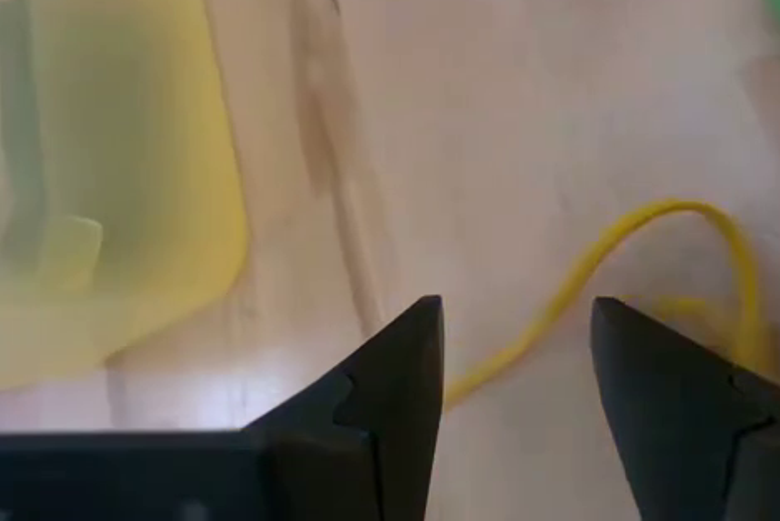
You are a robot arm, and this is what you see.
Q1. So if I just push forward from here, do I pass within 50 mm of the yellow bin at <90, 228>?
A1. No

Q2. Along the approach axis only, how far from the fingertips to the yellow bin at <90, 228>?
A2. 0.5 in in the pointing direction.

